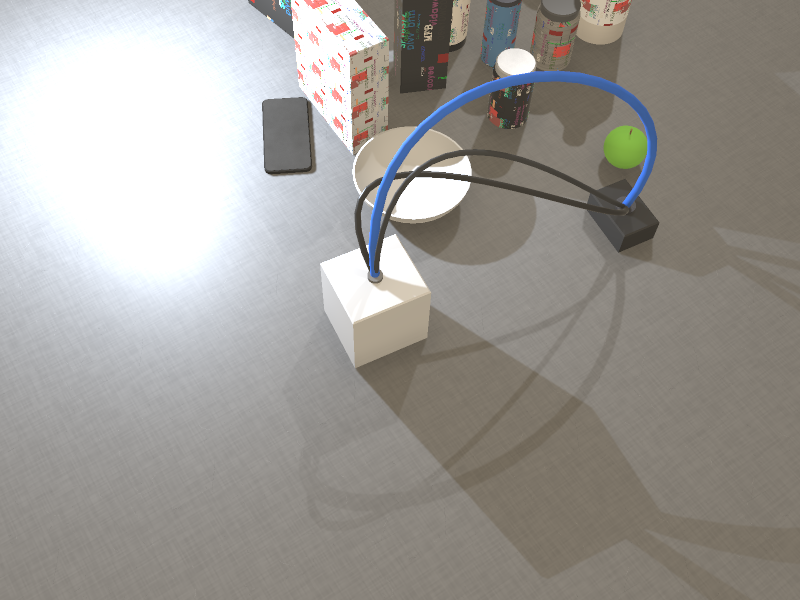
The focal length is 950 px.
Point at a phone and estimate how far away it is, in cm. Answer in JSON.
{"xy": [286, 135], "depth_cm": 145.0}
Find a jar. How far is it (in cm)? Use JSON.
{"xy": [555, 33], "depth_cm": 146.7}
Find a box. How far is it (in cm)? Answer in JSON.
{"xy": [343, 67], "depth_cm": 130.8}
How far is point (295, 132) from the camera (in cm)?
145.3
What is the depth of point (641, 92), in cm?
152.4
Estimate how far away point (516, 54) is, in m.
1.401
